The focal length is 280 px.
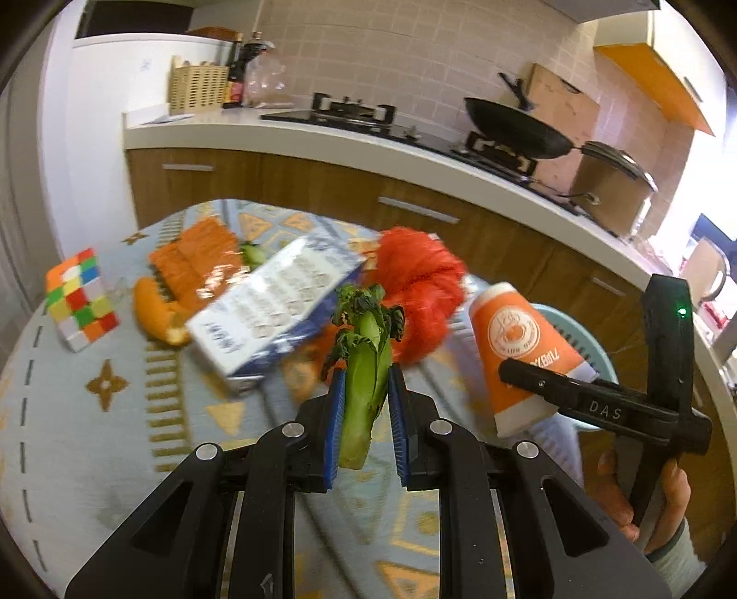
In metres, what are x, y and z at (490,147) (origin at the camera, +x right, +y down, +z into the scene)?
(0.327, -0.428, 0.631)

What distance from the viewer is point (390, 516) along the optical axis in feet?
0.47

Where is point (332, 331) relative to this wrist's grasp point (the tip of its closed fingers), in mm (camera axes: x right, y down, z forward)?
(-26, -17, 68)

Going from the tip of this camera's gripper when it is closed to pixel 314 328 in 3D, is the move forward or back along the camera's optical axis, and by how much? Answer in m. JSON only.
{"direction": "forward", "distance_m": 0.062}

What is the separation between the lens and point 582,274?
506mm

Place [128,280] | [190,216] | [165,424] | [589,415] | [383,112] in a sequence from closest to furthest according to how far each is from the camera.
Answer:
1. [589,415]
2. [165,424]
3. [128,280]
4. [190,216]
5. [383,112]

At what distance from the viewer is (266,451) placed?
0.213ft

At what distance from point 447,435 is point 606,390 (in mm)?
124

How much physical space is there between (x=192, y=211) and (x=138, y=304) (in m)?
0.21

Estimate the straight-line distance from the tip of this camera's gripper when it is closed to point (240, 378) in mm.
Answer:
85

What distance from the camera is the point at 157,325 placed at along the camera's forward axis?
167mm

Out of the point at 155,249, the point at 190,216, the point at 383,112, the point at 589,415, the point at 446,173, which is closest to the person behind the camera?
the point at 589,415

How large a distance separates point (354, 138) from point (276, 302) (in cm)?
34.6

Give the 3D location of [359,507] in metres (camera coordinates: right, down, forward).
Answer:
(-0.007, 0.126, 0.145)

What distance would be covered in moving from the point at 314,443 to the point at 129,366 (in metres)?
0.19

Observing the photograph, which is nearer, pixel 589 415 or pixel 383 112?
pixel 589 415

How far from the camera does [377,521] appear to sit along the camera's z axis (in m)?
0.14

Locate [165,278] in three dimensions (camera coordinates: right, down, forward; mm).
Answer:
(-185, -24, 209)

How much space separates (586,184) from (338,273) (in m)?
0.82

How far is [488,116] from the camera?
51.6 cm

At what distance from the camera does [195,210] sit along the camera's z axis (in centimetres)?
32.9

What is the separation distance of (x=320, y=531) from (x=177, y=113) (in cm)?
86.1

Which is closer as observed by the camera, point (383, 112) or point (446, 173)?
point (446, 173)

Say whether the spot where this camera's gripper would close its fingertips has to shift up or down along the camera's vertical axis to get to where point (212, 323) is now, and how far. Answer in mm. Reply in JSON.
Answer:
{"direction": "up", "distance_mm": 23}

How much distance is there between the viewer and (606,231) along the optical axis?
0.57m

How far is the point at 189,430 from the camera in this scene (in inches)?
5.76

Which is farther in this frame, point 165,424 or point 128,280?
point 128,280
